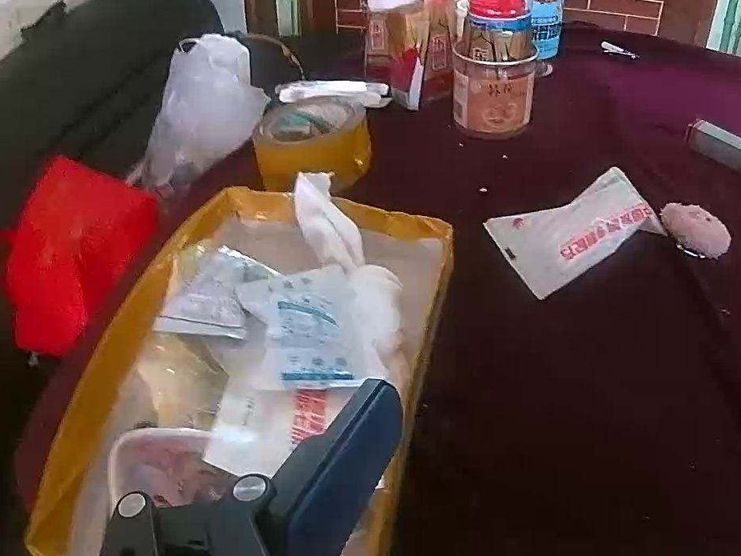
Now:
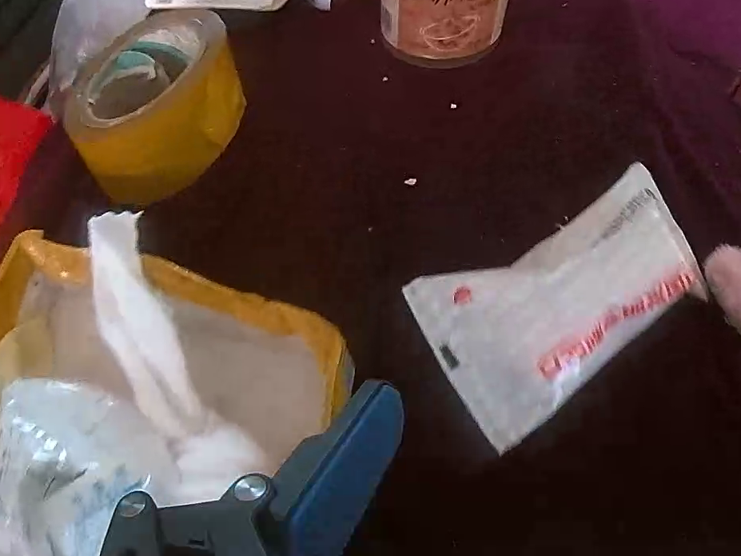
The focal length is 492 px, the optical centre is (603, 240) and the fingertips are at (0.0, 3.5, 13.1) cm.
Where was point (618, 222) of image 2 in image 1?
[602, 187]
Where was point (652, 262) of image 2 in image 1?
[623, 201]
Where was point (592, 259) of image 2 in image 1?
[589, 199]
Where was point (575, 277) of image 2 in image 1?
[579, 206]
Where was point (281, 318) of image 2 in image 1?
[419, 220]
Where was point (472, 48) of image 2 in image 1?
[513, 125]
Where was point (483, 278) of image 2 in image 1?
[529, 214]
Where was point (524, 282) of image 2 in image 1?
[552, 211]
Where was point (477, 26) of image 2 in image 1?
[515, 111]
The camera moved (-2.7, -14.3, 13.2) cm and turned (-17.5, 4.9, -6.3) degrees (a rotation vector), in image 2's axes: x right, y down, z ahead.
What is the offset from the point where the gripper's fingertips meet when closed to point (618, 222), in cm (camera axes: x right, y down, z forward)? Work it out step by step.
Same point in image 1: (602, 187)
Lens distortion: small
Corrected for the turn = (602, 187) rotated by (17.5, -4.9, 6.3) degrees = (573, 22)
Parallax in y = 22 − 222 = -200 px
Pixels from centre = 22 − 240 = -218 px
Depth = (focal length × move down − pixels from centre × move ahead) ÷ parallax = (492 × (-14.3) − (-218) × 13.2) ÷ (-200) = (-7035.6 − (-2877.6)) ÷ (-200) = -4158 ÷ (-200) = 20.8 cm
Right of the camera = (x − centre x) × depth ÷ focal length = (618 − 603) × 20.8 ÷ 492 = 0.6 cm
Down from the camera = (y − centre y) × depth ÷ focal length = (222 − 240) × 20.8 ÷ 492 = -0.8 cm
Offset = (right, down, depth) − fingertips = (0.6, -0.8, 20.8) − (0.0, 3.5, 13.1) = (0.6, -4.3, 7.7) cm
Is that point where the fingertips would close? no
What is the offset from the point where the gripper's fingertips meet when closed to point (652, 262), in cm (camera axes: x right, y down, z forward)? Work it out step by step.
Same point in image 1: (623, 201)
Lens distortion: small
Corrected for the turn = (623, 201) rotated by (17.5, -4.9, 6.3) degrees = (594, 41)
Parallax in y = 41 − 262 = -221 px
Pixels from centre = 41 − 240 = -199 px
Depth = (focal length × move down − pixels from centre × move ahead) ÷ parallax = (492 × (-14.3) − (-199) × 13.2) ÷ (-221) = (-7035.6 − (-2626.8)) ÷ (-221) = -4408.8 ÷ (-221) = 19.9 cm
Right of the camera = (x − centre x) × depth ÷ focal length = (652 − 603) × 19.9 ÷ 492 = 2.0 cm
Down from the camera = (y − centre y) × depth ÷ focal length = (262 − 240) × 19.9 ÷ 492 = 0.9 cm
Offset = (right, down, depth) − fingertips = (2.0, 0.9, 19.9) − (0.0, 3.5, 13.1) = (2.0, -2.6, 6.8) cm
Is that point where the fingertips would close? no
